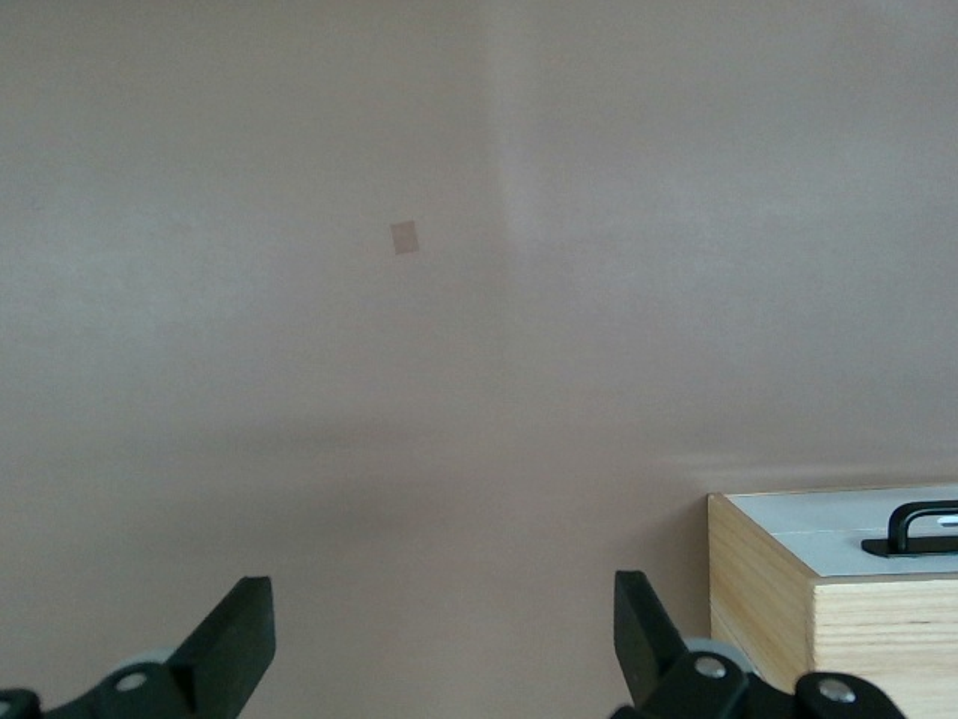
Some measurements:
Is a small rightward camera yaw a good way to centre the box at (803, 599)?
1) no
2) yes
-> 2)
To put the handle at the image centre by turning the camera, should the camera turn left or right?
1) right
2) left
-> 1)
If the gripper moved left, as seen from its wrist camera, would that carry it toward the handle?
1) yes
2) no
-> 2)
